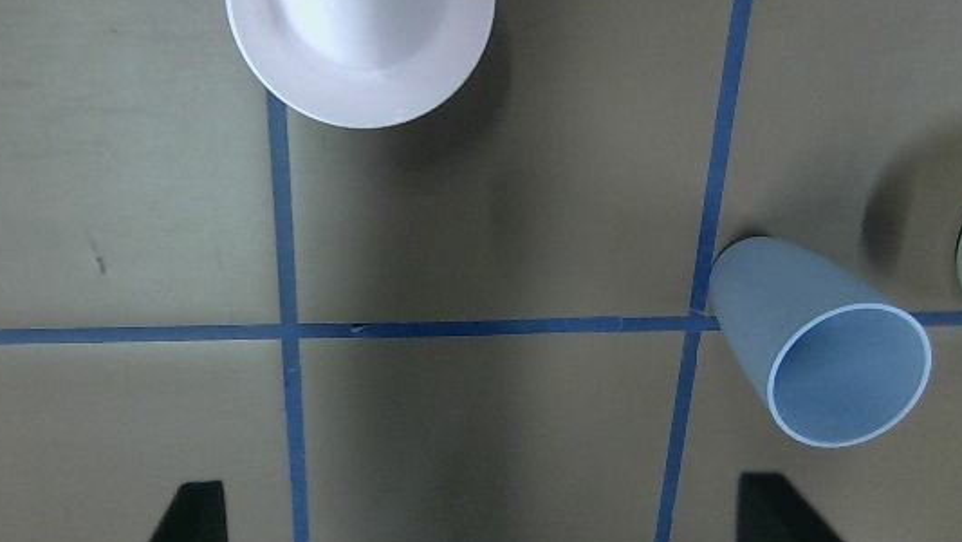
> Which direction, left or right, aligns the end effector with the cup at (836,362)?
Right!
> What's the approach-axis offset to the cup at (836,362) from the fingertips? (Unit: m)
Around 0.268 m to go.
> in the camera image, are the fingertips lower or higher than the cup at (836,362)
The fingertips are lower in the camera image.
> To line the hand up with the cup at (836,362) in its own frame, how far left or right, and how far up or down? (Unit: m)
It's 0.205 m right and 0.059 m down in the gripper's frame.
